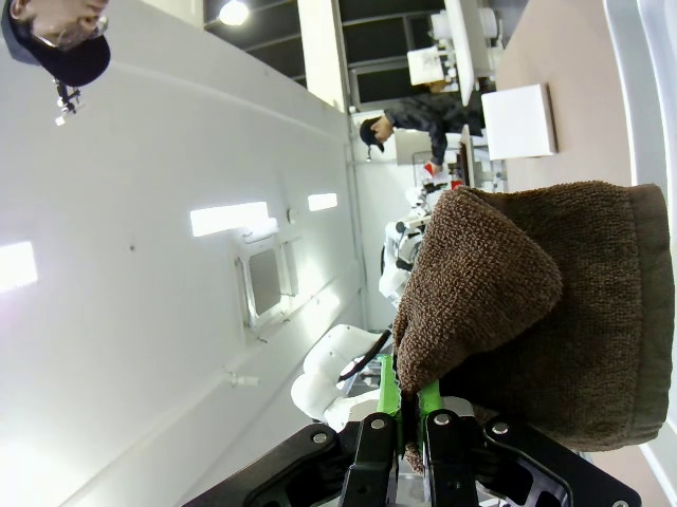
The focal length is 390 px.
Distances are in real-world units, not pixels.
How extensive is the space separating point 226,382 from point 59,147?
2.005 meters

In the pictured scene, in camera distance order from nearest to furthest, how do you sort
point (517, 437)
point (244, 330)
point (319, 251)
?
point (517, 437) < point (244, 330) < point (319, 251)

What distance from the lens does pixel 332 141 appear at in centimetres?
559.8

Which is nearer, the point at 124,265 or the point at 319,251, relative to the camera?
the point at 124,265

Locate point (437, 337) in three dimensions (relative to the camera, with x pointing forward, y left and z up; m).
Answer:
(0.109, -0.031, -0.021)

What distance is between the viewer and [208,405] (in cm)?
250.4

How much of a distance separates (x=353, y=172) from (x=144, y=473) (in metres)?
4.865

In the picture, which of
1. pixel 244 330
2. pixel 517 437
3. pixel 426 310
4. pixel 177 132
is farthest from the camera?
pixel 244 330

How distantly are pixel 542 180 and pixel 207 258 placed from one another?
8.123 ft

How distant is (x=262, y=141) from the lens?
3610 mm

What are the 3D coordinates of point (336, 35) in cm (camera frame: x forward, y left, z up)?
(535.8, -6.1, 362.9)

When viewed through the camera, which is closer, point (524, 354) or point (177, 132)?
point (524, 354)

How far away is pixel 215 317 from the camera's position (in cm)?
272.1

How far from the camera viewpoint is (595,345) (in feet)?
0.355

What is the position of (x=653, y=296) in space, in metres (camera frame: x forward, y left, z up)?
(0.098, -0.109, -0.011)

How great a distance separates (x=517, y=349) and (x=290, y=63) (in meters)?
6.313

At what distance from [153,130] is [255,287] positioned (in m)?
1.620

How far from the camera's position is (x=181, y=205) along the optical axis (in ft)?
7.989

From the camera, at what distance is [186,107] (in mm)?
2488

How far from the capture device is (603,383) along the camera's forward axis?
10.6 cm

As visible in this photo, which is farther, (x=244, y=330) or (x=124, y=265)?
(x=244, y=330)

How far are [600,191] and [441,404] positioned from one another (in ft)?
0.300

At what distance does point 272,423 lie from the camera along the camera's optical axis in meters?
3.279
